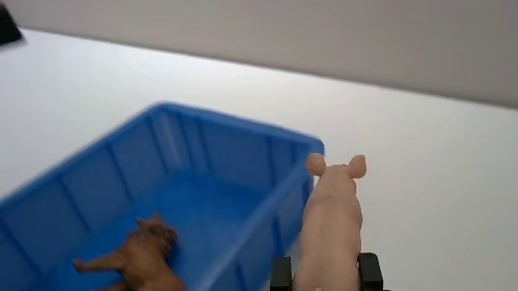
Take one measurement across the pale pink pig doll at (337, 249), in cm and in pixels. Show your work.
Physical size ~ 2.7 cm
Opposite edges: (299, 248), (361, 251)
Apparent size = sqrt((361 - 299)**2 + (251 - 248)**2) = 62 px
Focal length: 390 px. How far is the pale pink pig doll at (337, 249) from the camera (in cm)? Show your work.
Distance = focal length * physical size / apparent size = 390 * 2.7 / 62 = 17.0 cm
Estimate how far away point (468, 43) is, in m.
0.471
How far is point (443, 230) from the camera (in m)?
0.333
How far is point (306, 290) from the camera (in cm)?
15.6
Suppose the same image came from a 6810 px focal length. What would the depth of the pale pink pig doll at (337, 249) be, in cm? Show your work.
Distance = focal length * physical size / apparent size = 6810 * 2.7 / 62 = 296.6 cm
